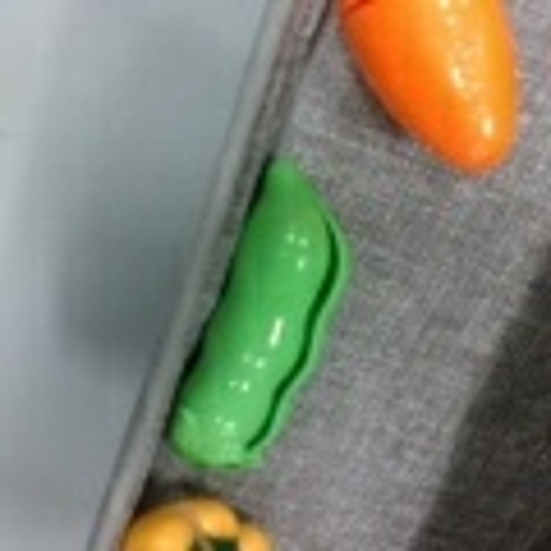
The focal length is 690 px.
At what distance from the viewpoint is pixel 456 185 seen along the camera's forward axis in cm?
18.9

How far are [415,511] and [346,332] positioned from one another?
6.2 centimetres

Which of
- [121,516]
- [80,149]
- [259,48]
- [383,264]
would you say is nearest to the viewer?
[259,48]

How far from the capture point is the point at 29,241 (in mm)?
272

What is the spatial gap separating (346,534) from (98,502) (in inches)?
5.78

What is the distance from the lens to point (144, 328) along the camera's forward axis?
0.293m

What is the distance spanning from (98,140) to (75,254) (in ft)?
0.152

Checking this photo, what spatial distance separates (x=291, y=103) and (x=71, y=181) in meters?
0.121

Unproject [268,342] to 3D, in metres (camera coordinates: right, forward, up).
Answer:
(-0.007, 0.173, -0.011)

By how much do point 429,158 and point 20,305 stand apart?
0.178 m

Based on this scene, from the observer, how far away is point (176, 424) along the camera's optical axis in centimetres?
18.2

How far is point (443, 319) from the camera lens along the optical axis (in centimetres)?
20.0

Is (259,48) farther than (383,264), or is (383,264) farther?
(383,264)

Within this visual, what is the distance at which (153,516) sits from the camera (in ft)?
0.623

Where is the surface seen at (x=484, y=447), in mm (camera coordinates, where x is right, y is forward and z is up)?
(56, 210, -45)

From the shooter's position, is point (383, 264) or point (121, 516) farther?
point (383, 264)

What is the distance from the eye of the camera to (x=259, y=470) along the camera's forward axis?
210mm

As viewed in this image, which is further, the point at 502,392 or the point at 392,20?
the point at 502,392

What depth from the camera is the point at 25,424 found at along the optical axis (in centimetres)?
29.8

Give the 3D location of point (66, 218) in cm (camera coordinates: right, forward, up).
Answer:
(-9.0, 27.2, 3.1)

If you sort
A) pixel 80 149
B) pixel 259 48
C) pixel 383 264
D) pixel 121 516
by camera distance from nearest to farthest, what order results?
pixel 259 48, pixel 121 516, pixel 383 264, pixel 80 149

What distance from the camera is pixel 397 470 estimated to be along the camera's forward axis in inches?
8.31

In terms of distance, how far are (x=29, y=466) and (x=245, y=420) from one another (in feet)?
0.548
